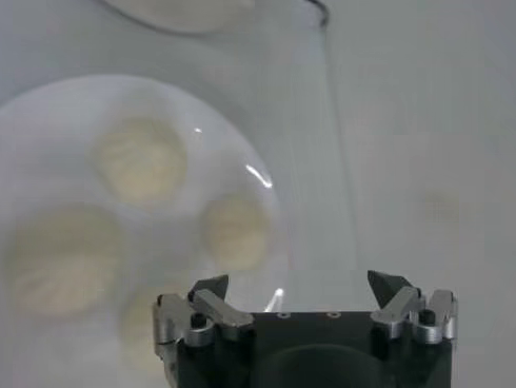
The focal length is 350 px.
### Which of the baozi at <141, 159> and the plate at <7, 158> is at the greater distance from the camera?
The baozi

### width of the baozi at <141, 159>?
Roughly 0.087 m

